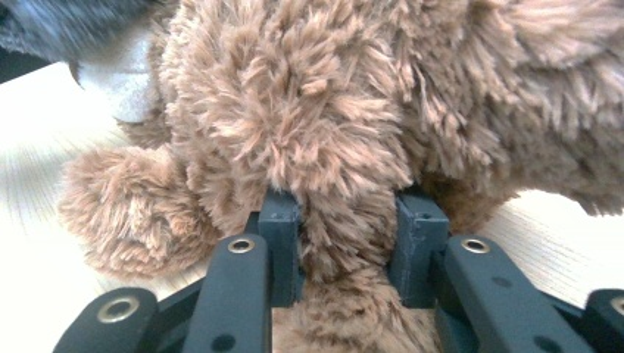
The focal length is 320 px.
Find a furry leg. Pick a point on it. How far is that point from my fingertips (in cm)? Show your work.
Where the fingertips would meet: at (336, 201), depth ~ 11.2 cm
Furry leg: at (128, 206), depth ~ 13.5 cm
Ahead = object depth - fingertip depth = 13.5 - 11.2 = 2.3 cm
Right of the fingertips ~ -8.6 cm
Down from the fingertips ~ 0.4 cm
Distance = sqrt(ahead**2 + right**2 + down**2) = sqrt(2.3**2 + (-8.6)**2 + 0.4**2) = 8.9 cm
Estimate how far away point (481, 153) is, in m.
0.072
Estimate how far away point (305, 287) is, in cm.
8.7
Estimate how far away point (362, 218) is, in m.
0.080
